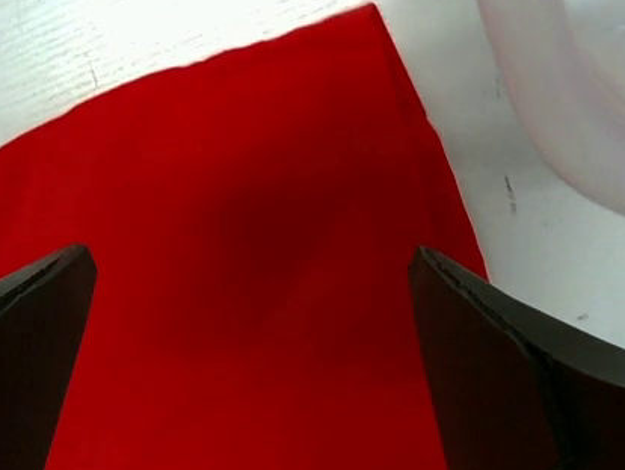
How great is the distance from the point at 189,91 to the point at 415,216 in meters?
0.09

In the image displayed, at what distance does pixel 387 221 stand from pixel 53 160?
0.411ft

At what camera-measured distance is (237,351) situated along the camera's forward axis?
0.771ft

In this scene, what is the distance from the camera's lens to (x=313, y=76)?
0.20 metres

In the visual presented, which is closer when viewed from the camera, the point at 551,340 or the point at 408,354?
the point at 551,340

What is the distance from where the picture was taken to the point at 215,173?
0.704ft

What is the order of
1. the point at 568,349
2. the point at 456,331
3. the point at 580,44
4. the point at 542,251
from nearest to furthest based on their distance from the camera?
the point at 568,349 < the point at 456,331 < the point at 580,44 < the point at 542,251

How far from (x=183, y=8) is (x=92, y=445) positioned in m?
0.18

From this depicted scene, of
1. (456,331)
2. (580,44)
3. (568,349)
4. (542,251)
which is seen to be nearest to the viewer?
(568,349)

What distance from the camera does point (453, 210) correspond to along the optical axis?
21.7 centimetres

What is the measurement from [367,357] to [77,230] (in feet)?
0.40

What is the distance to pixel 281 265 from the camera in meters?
0.23

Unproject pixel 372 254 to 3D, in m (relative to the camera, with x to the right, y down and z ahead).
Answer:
(0.022, 0.007, 0.222)

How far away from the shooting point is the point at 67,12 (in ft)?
0.65

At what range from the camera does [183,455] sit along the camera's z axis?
24.7cm

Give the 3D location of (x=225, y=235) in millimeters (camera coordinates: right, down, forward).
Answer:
(-33, 0, 221)

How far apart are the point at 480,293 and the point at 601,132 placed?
36mm

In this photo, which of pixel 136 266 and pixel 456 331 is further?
pixel 136 266

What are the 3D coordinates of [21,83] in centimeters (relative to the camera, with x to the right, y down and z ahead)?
(-10.7, -5.5, 20.7)

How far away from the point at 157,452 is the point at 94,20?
173 millimetres

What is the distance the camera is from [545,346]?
0.292 ft

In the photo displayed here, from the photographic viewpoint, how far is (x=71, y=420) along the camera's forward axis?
24.3cm

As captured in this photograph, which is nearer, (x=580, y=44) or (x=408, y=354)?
(x=580, y=44)
